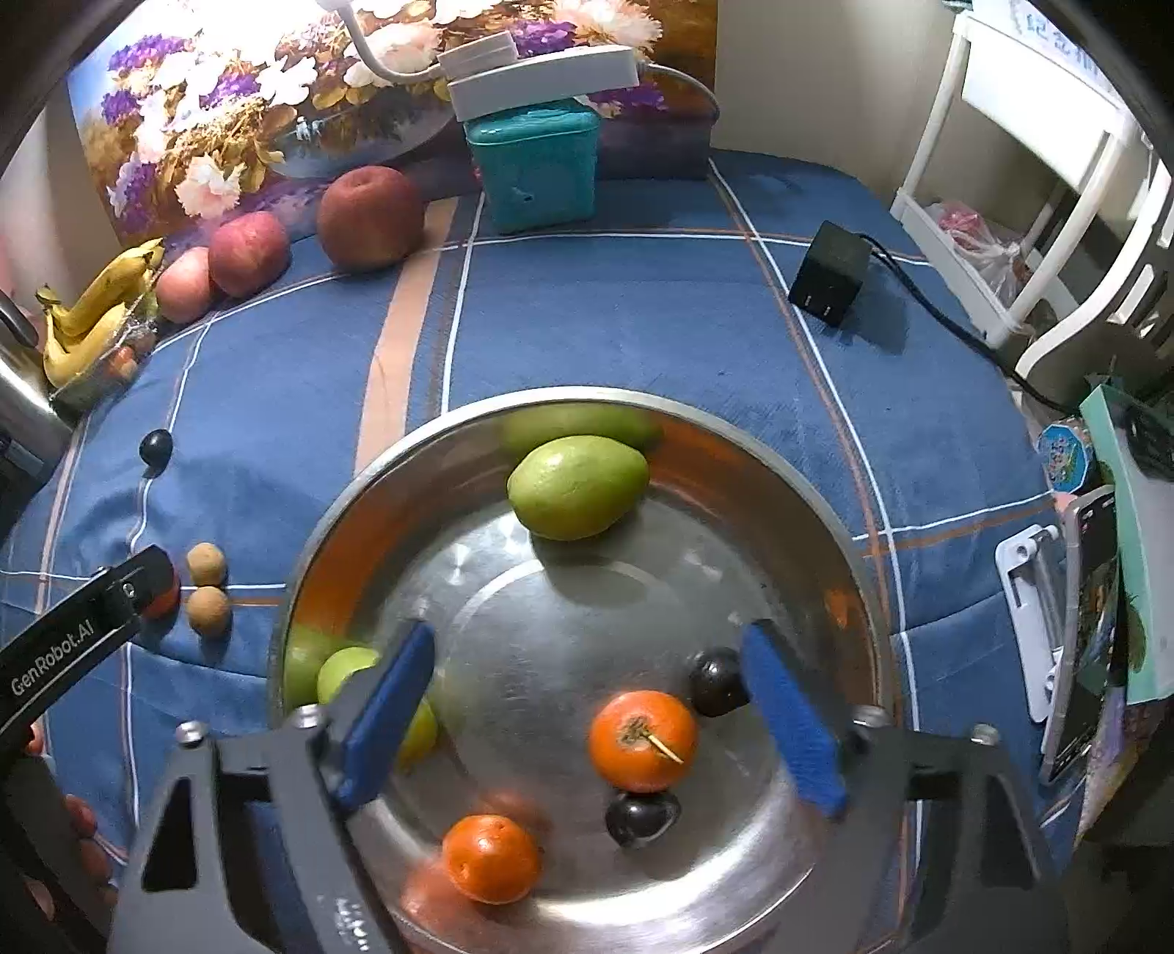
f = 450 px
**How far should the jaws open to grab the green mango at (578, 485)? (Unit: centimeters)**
5.2 cm or so.

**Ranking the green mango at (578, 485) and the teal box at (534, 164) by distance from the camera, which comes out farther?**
The teal box is the farther one.

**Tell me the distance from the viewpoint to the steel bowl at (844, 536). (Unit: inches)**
I'd say 5.9 in.

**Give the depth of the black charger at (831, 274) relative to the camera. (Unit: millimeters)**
Its depth is about 204 mm.

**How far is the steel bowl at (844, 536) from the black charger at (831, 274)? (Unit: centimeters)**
My estimate is 15.8 cm.

